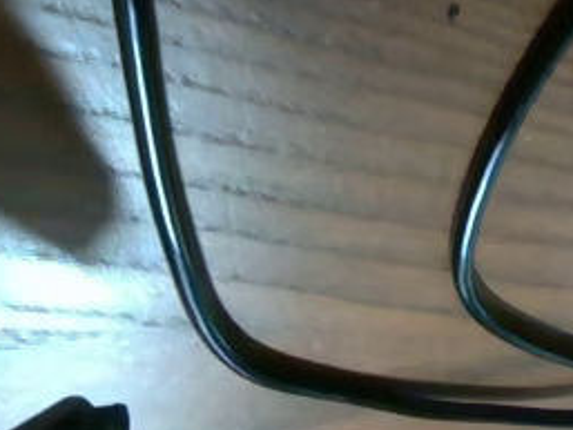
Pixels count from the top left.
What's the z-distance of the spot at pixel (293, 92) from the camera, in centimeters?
10.4 centimeters.
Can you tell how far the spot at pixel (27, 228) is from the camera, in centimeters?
10.8 centimeters.
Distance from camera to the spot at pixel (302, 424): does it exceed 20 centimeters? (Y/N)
N.
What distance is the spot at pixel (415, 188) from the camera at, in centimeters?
12.0 centimeters.
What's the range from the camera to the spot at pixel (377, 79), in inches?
4.2 inches.
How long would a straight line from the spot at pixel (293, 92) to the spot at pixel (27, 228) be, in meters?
0.042 meters.
